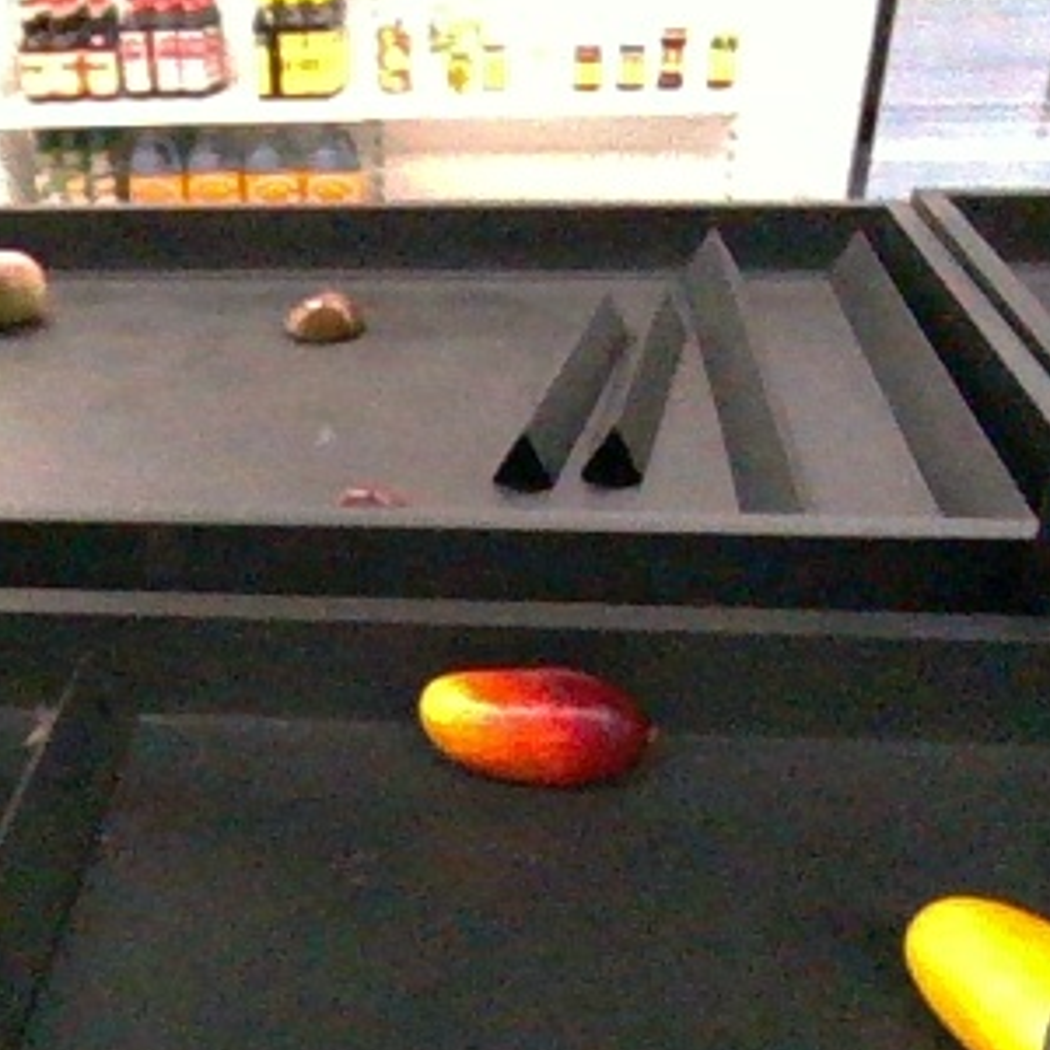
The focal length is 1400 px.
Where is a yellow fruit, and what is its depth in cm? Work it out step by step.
Location: (995, 981)
Edge pixels: (959, 1041), (1040, 919)
Size in pixels = √((1040 − 959)² + (1041 − 919)²) = 146 px
Real size ≈ 6.6 cm
Distance from the camera = focal length × real size / size in pixels = 1400 × 6.6 / 146 = 63.3 cm
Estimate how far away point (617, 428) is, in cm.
111.9
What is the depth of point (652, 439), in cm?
115.7
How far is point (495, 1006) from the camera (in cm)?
64.2
